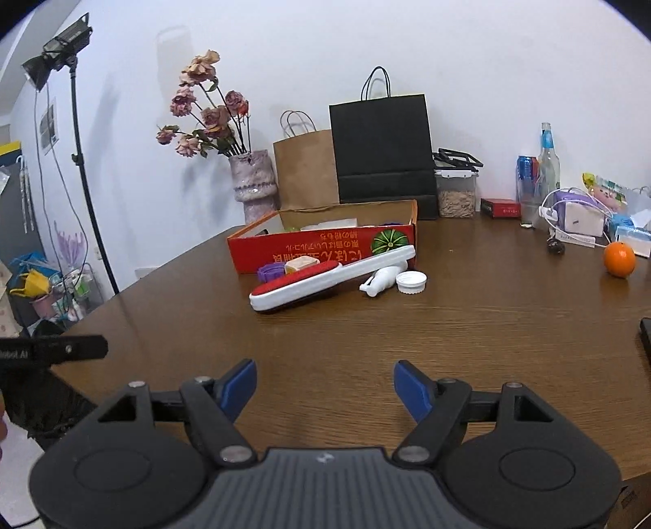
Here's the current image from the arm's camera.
[request] distance from camera to pixel (x=437, y=313)?
[reply] 0.334 m
[request] How far is pixel (x=521, y=244) from me, looking through this camera?
[reply] 0.487 m
[request] Quick sanity check: pixel (x=490, y=398) more than 0.2 m out from the camera? (yes/no)
[reply] No
